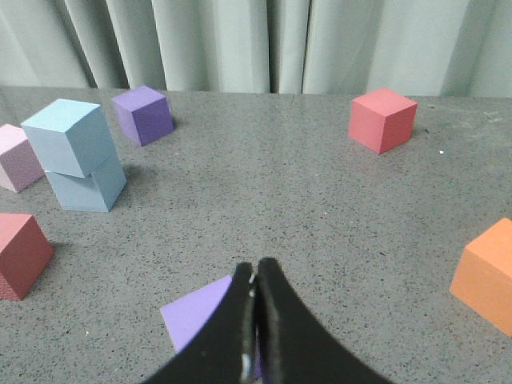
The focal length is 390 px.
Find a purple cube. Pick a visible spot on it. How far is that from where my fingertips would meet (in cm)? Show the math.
Where the fingertips would meet: at (263, 290), depth ≈ 11.7 cm
Purple cube: at (142, 112), depth ≈ 57.3 cm
Forward = object depth − fingertip depth = 57.3 − 11.7 = 45.6 cm
Right of the fingertips ≈ -16.4 cm
Down from the fingertips ≈ -13.4 cm
Total distance = √(forward² + right² + down²) = √(45.6² + (-16.4)² + (-13.4)²) = 50.3 cm
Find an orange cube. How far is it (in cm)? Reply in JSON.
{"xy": [482, 279], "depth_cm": 33.2}
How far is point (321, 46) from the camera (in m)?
0.648
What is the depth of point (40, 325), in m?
0.370
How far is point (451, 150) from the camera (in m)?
0.543
